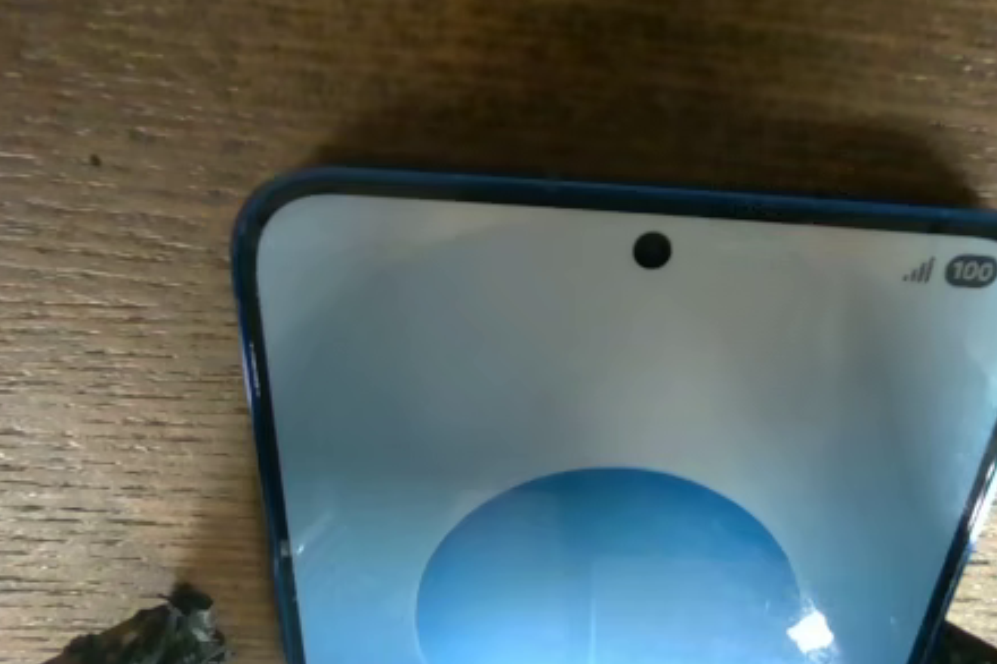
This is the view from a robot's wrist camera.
The phone @ [637, 404] — depth (cm)?
7.3cm
If I want the fingers aimed exactly at the phone @ [637, 404], how do I shift them without going forward (cm)?
Right: 0.8cm, then up: 3.9cm
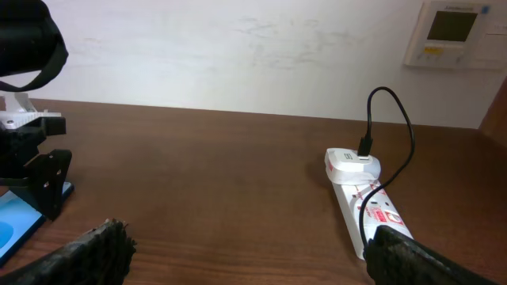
The white adapter @ [342, 161] — depth (cm)?
35.4cm
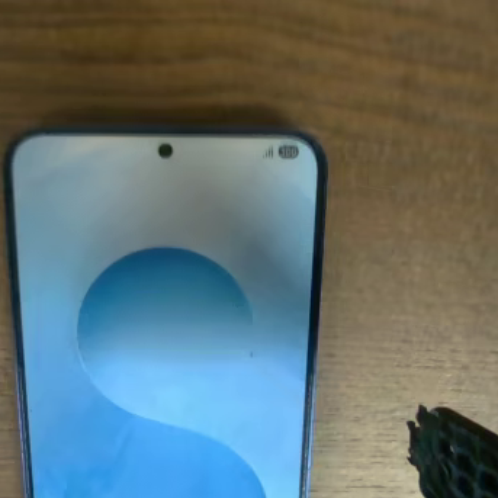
The phone @ [166, 219] — depth (cm)?
11.3cm
